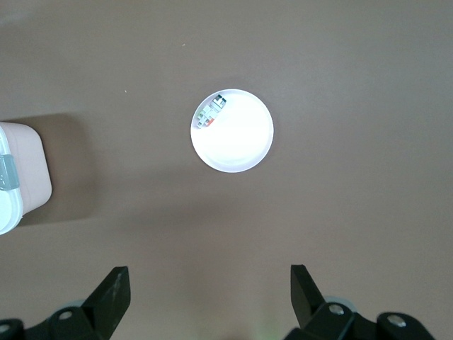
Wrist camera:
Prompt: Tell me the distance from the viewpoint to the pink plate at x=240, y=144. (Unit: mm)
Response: Roughly 626 millimeters.

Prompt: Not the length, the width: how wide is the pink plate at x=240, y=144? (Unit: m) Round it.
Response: The pink plate at x=240, y=144: about 0.19 meters.

